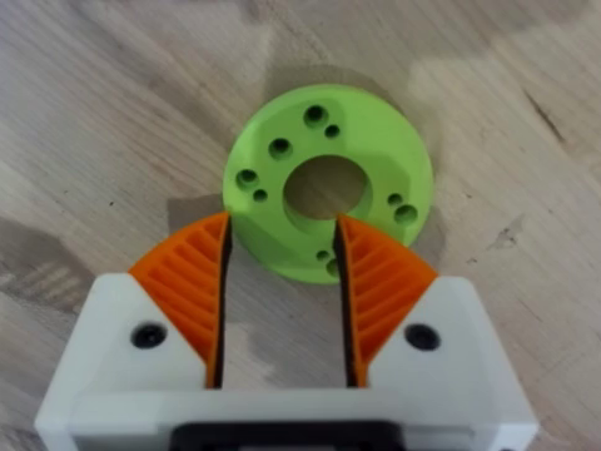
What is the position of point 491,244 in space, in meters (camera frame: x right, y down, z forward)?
(0.092, 0.009, 0.228)

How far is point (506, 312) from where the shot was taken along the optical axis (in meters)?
0.245

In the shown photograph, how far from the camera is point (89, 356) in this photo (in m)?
0.130

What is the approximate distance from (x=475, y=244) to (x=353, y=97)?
0.101 m

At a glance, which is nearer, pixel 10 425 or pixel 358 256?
pixel 358 256

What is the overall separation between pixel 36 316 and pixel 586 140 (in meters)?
0.282

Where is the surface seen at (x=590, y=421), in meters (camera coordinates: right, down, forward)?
(0.169, 0.115, 0.280)

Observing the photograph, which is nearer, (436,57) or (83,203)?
(436,57)

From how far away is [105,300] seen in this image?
0.150 meters

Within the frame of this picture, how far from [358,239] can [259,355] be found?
0.106 metres

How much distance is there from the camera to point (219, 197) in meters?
0.212

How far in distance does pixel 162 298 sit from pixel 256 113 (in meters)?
0.081

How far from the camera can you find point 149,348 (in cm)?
13.4

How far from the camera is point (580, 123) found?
204 mm

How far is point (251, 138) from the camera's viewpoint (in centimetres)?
18.2

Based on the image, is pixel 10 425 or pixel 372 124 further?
pixel 10 425

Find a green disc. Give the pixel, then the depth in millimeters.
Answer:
(361, 125), 181 millimeters

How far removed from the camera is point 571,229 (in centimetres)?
22.6
